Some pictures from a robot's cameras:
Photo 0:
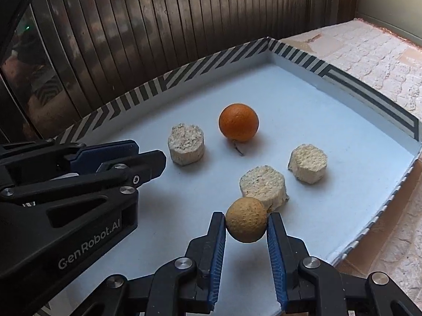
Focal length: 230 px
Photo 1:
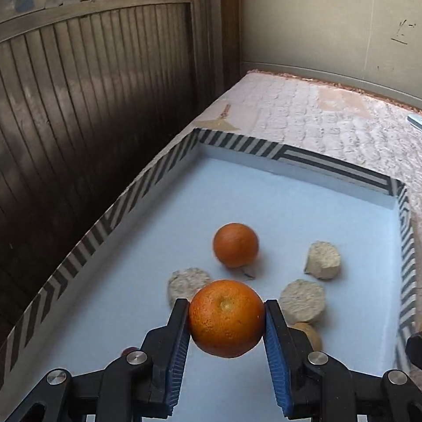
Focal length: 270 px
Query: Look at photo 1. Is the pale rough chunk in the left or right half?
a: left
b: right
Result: b
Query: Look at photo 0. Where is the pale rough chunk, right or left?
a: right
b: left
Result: a
